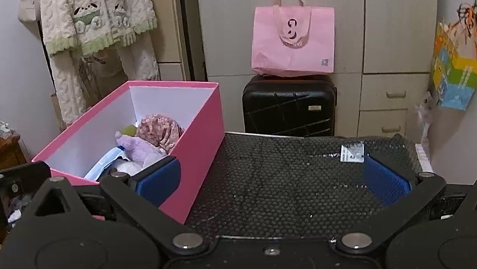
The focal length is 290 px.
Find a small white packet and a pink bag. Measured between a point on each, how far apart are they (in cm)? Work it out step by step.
Small white packet: pixel (351, 153), depth ≈ 47.0 cm
Pink bag: pixel (292, 42), depth ≈ 107.6 cm
Offset across the image ≈ 30.0 cm
Depth offset = 107.6 − 47.0 = 60.6 cm
Total distance = √(offset across the image² + depth offset²) = √(30.0² + 60.6²) = 67.6 cm
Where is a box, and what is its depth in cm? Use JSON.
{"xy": [199, 134], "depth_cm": 41.1}
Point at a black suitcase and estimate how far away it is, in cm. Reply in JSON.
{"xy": [289, 106], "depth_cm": 106.7}
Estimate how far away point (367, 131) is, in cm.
135.3
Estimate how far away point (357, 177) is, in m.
0.418
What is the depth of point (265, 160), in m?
0.479
